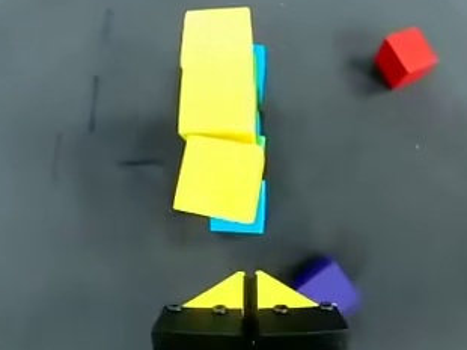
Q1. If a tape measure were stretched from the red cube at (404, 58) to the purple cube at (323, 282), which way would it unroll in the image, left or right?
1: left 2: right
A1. 1

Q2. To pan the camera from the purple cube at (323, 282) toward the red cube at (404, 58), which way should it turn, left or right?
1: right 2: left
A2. 1

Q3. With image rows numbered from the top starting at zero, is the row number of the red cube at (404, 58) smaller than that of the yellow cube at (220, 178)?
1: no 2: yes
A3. 2

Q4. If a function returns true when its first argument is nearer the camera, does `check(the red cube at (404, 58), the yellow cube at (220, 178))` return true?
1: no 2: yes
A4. 1

